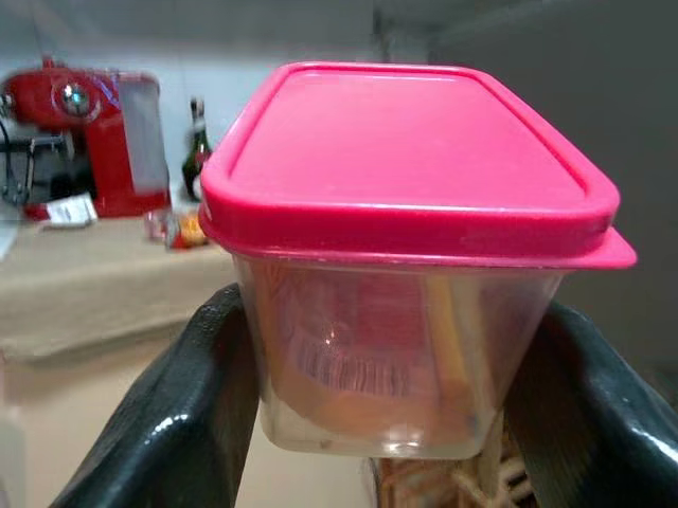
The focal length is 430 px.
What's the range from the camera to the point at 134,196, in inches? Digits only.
33.6
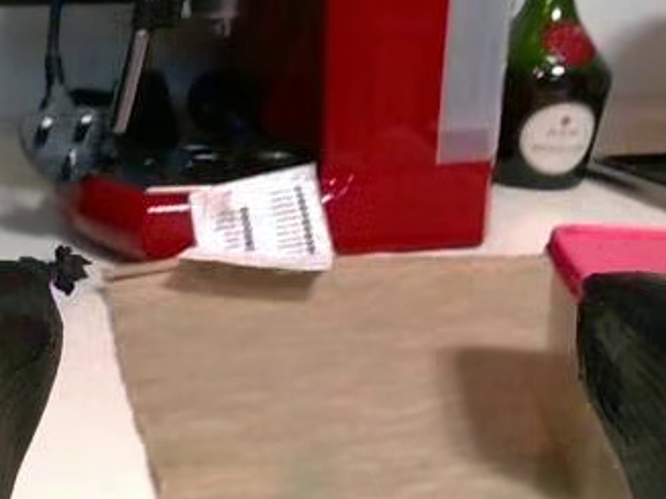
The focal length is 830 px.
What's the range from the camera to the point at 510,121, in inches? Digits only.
24.2
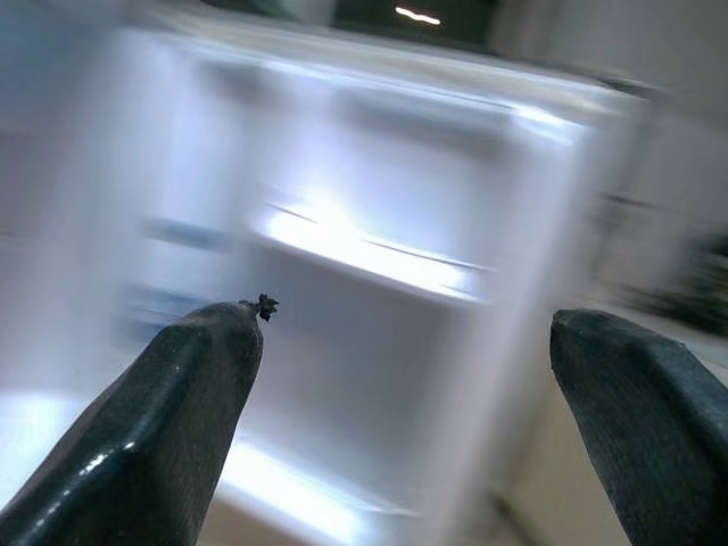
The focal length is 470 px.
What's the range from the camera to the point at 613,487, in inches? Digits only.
3.1
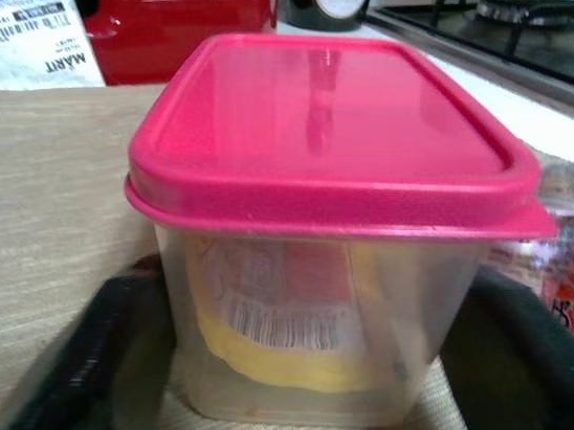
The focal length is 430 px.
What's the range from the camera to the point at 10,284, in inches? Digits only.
4.9
